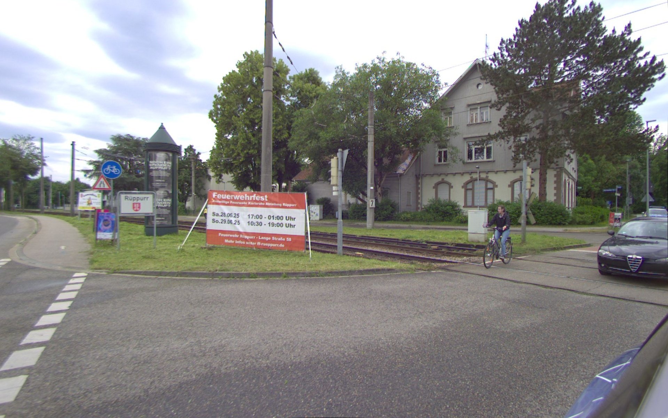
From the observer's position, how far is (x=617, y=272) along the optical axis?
8.68 meters

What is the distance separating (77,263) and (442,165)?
32.7 metres

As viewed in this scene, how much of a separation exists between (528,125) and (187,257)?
26.0 meters

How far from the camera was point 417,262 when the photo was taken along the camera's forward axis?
9901 mm

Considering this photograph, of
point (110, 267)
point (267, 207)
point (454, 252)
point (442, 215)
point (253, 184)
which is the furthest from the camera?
point (253, 184)

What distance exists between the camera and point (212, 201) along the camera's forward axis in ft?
37.4

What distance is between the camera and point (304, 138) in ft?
106

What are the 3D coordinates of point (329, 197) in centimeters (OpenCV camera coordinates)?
(2, -84, 3906)

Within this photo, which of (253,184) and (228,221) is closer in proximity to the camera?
(228,221)

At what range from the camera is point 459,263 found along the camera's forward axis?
9.90 metres

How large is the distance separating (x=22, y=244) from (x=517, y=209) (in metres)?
29.2

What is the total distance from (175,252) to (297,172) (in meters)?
35.0

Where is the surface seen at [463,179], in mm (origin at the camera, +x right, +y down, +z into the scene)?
(13261, -2465, 34250)

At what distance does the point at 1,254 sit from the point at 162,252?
4.65m

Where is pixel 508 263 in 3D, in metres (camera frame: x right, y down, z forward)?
(5.15, 1.62, 9.95)

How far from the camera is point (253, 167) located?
1877 inches

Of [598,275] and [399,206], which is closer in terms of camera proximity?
[598,275]

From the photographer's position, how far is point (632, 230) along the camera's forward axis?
956 centimetres

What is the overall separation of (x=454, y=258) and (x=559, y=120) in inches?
748

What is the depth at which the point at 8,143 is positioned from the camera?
6469 cm

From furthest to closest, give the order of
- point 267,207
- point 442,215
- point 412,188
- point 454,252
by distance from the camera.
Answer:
point 412,188
point 442,215
point 454,252
point 267,207

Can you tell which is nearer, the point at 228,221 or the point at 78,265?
the point at 78,265

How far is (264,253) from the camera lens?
34.2ft
